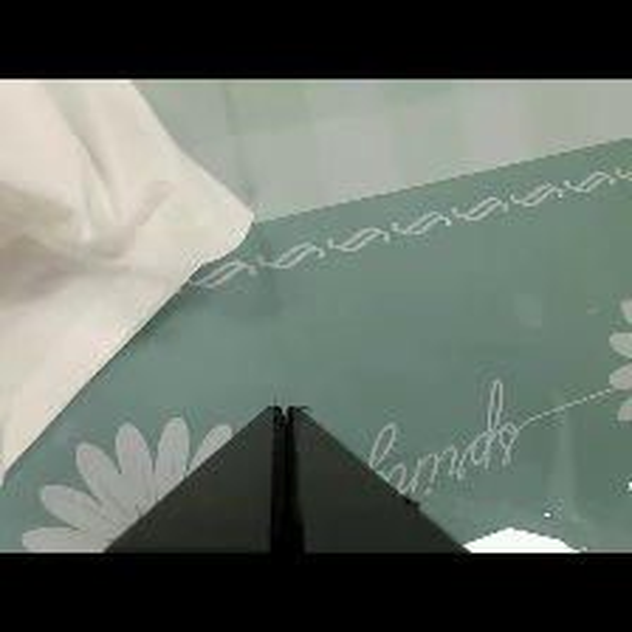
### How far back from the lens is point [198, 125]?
29.9 cm

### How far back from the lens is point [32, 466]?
28.2 cm

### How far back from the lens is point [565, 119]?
36.4 cm

